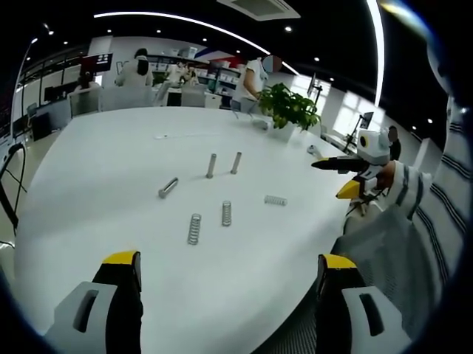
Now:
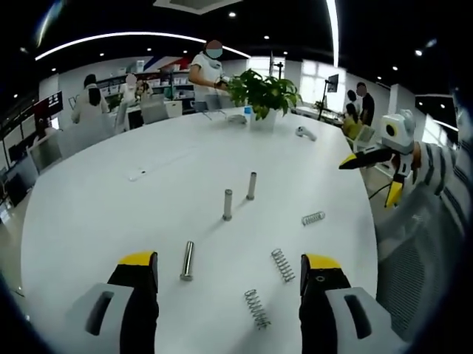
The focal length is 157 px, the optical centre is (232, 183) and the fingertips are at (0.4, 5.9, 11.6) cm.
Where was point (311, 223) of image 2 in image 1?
[272, 203]
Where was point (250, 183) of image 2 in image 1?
[235, 160]
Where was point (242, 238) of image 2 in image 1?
[211, 190]
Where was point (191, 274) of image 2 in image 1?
[166, 194]
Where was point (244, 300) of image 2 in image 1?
[190, 220]
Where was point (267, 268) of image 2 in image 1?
[216, 211]
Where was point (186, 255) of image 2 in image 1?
[170, 183]
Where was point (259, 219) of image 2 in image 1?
[232, 185]
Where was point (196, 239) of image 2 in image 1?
[181, 179]
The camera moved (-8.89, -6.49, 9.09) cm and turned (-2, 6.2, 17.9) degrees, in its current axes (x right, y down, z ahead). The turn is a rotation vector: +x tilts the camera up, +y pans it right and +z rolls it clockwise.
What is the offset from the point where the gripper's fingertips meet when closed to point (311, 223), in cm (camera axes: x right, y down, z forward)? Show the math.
In image 1: (272, 203)
Lens distortion: too large to triangulate
Estimated depth ≈ 26.6 cm
Right of the camera ≈ 15.0 cm
Down from the camera ≈ 7.5 cm
From the fingertips = (right, down, depth) - fingertips = (15.0, 7.5, 26.6) - (0.4, 5.9, 11.6) = (14.6, 1.6, 15.0) cm
Would the fingertips close on that exact spot? no
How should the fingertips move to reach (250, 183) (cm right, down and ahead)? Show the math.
In image 1: (235, 160)
Lens distortion: small
With the camera's turn undone = (235, 160) rotated by (2, -6.2, -17.9) degrees = (210, 157)
Parallax in x = 210 - 250 = -40 px
Pixels from centre = 210 - 232 = -22 px
Depth = (focal length * move right - pixels from centre * move ahead) / parallax = (157 * (-8.89) - (-22) * 9.09) / (-40) = (-1395.73 - (-199.98)) / (-40) = -1195.75 / (-40) = 29.9 cm
Right of the camera = (x - centre x) * depth / focal length = (250 - 232) * 29.9 / 157 = 3.4 cm
Down from the camera = (y - centre y) * depth / focal length = (183 - 183) * 29.9 / 157 = 0.0 cm
From the fingertips = (right, down, depth) - fingertips = (3.4, 0.0, 29.9) - (0.4, 5.9, 11.6) = (3.0, -5.9, 18.3) cm
Would the fingertips close on that exact spot? no
